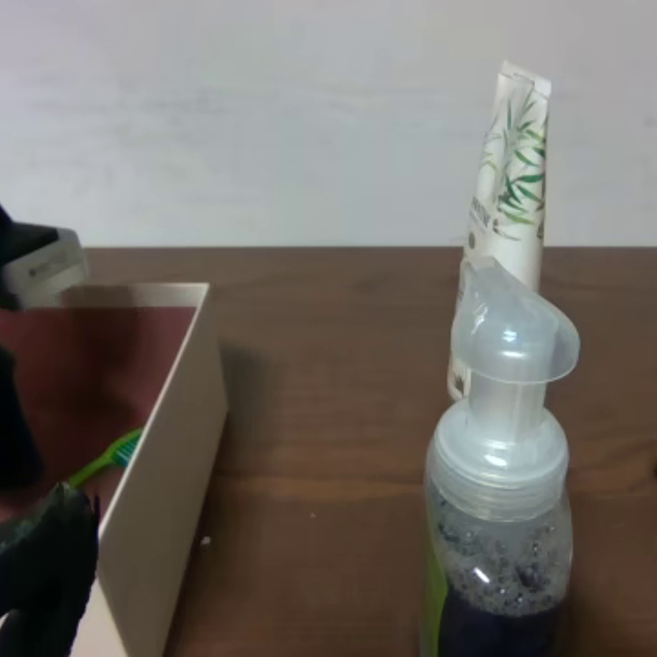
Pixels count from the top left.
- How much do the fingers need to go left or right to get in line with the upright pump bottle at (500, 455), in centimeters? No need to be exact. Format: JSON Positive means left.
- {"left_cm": -3}
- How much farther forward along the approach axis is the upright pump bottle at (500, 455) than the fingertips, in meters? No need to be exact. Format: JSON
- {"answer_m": 0.06}
